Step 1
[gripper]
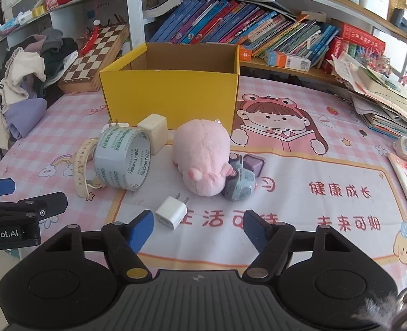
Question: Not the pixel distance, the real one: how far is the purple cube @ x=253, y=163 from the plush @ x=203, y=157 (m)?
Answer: About 0.077 m apart.

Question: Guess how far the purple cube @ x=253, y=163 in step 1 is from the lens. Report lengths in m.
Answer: Its depth is about 0.271 m.

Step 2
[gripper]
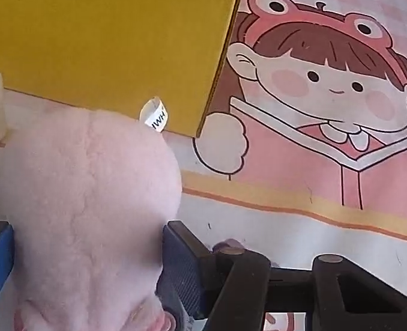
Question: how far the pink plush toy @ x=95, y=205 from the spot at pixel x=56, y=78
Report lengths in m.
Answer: Just about 0.136 m.

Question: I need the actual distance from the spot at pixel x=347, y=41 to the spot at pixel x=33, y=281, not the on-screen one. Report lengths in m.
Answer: They're about 0.327 m apart.

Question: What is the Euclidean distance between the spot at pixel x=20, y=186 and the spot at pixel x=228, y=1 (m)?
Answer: My estimate is 0.118 m.

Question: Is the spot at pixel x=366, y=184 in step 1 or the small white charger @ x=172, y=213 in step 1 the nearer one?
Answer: Going with the small white charger @ x=172, y=213 in step 1.

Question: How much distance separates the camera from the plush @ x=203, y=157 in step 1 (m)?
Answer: That's 0.233 m.

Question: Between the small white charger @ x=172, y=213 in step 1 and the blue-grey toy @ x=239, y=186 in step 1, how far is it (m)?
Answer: Approximately 0.086 m.

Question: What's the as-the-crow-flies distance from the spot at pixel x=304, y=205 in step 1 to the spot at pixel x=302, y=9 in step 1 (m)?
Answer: ~0.756 m

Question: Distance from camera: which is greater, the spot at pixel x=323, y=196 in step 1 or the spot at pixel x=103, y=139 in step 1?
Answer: the spot at pixel x=323, y=196 in step 1

